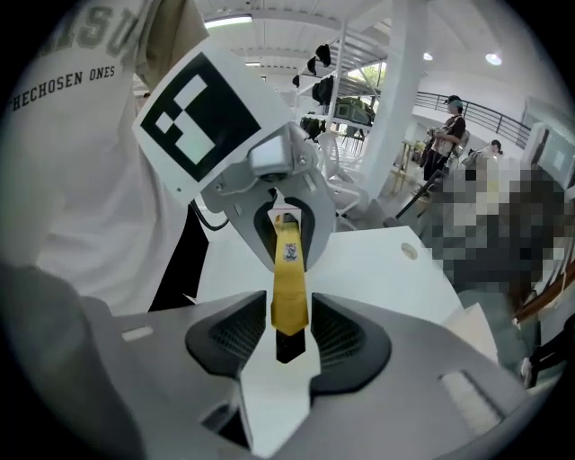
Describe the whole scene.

A gripper is working over a white table in a bright indoor space, with another gripper-like device facing it. Someone in a white printed T-shirt stands close by on the left, and other people, shelves and a railing are visible in the background. Part of the right side of the picture is pixelated.

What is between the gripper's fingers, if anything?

A yellow strip-like object with a dark tip is between the gripper's fingers.

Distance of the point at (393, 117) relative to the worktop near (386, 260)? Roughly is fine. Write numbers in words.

Fifty-two inches.

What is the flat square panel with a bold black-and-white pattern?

It looks like a printed fiducial tag, the kind cameras use for tracking.

